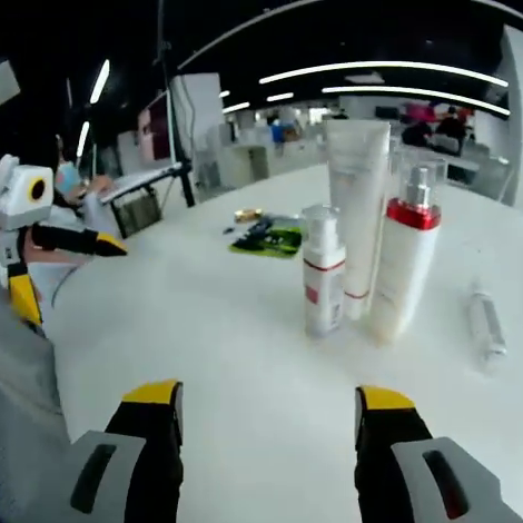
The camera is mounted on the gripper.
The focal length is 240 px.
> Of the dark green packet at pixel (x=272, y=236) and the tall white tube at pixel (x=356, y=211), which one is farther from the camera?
the dark green packet
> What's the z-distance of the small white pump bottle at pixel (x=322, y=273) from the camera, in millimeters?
174 mm
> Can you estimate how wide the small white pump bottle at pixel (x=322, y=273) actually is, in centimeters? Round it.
3 cm
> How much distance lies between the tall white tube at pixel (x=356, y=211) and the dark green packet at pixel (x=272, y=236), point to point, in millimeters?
243 mm
